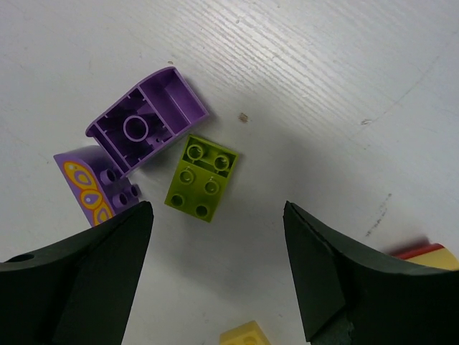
**Would moving the yellow lego at [249, 333] rightward in the camera view bring it horizontally closer to the purple lego at [160, 108]?**
no

**After turning the image a quarter turn counterclockwise, would the purple lego at [160, 108] sit above or below the yellow lego at [249, 333]?**
below

**Sliding a ruler held flat across the picture from its top edge downward, which of the lime green lego at [206, 164] or the yellow lego at [249, 333] does the ruler reach first?**
the lime green lego

**Would a camera move just long enough to touch the yellow lego at [249, 333] be too short to touch the purple lego at [160, 108]?**
no

